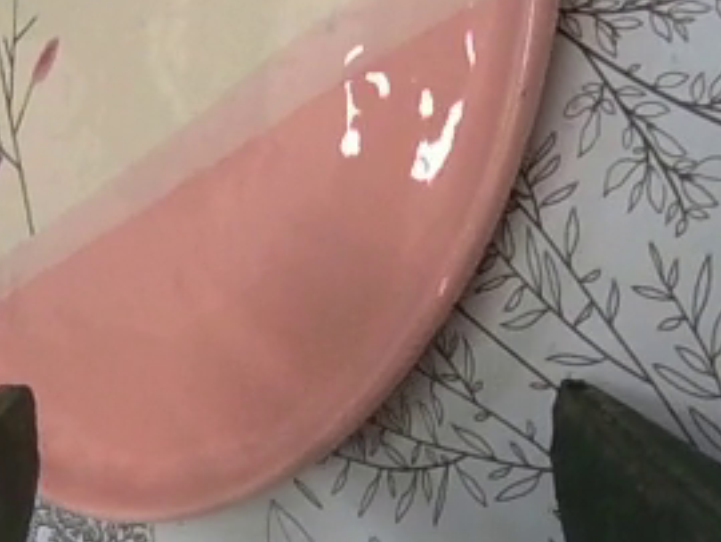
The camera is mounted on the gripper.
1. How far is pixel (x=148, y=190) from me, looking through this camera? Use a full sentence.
From where the picture was taken, pixel (x=148, y=190) is about 0.205 metres away.
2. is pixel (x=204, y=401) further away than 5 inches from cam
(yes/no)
Yes.
